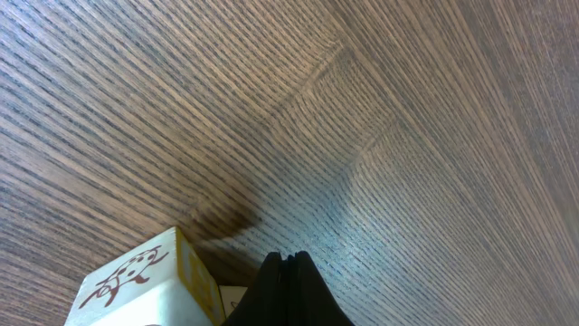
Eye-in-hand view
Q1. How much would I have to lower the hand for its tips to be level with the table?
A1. about 0.8 inches

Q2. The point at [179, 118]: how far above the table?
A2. about 0.0 inches

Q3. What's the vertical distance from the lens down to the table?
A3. about 3.8 inches

